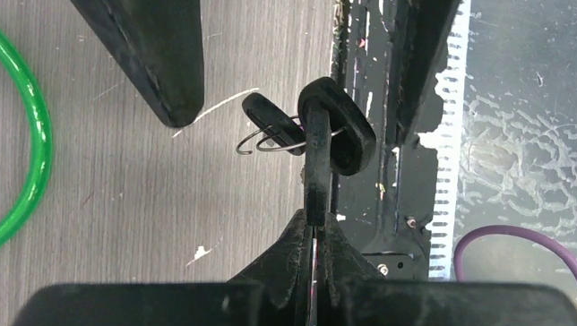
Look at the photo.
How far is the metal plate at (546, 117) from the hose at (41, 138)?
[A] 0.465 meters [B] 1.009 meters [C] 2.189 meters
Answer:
[A] 0.465 meters
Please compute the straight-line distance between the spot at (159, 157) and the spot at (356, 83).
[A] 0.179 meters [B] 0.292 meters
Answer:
[A] 0.179 meters
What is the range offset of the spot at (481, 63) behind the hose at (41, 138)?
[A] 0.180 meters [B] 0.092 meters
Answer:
[B] 0.092 meters
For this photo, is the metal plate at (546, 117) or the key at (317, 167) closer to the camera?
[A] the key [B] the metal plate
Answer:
[A] the key
